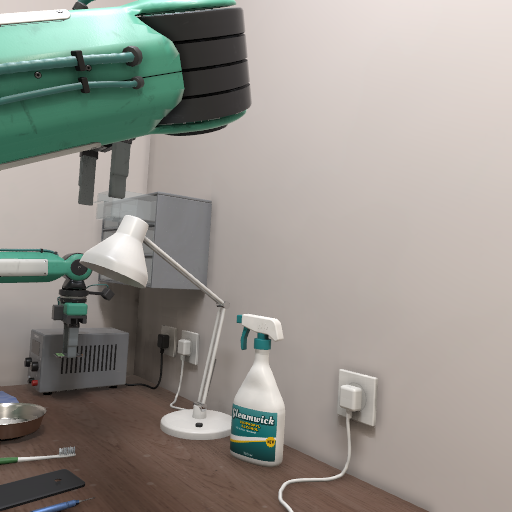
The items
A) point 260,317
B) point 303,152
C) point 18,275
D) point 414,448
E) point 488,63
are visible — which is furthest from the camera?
point 18,275

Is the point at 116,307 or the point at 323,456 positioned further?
the point at 116,307

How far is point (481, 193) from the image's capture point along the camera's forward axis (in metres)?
0.714

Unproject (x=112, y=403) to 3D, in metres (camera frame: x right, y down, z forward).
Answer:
(-0.365, 0.375, 1.216)

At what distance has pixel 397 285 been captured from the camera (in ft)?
2.677

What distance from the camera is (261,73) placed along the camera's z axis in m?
1.160

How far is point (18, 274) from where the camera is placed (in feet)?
3.586

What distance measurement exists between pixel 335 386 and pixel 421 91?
0.549m

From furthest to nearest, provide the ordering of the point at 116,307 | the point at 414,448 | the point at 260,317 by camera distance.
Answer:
the point at 116,307
the point at 260,317
the point at 414,448

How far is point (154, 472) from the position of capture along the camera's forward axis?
0.816m

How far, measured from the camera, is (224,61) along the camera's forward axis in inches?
14.07

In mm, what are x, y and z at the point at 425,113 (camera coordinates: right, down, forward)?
(283, -238, 799)

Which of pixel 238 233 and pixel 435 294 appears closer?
pixel 435 294

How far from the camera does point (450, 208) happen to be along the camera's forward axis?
0.751 metres

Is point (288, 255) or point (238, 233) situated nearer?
point (288, 255)

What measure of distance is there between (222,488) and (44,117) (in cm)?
66.4

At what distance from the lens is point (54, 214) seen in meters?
1.423

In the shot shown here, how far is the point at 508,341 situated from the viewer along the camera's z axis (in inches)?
26.32

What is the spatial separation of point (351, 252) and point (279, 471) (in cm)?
41.7

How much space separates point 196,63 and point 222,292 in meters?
0.903

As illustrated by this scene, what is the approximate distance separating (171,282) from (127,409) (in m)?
0.327

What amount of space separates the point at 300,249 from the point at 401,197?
25.7 centimetres

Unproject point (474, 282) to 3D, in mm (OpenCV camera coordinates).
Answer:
(325, 39, 712)
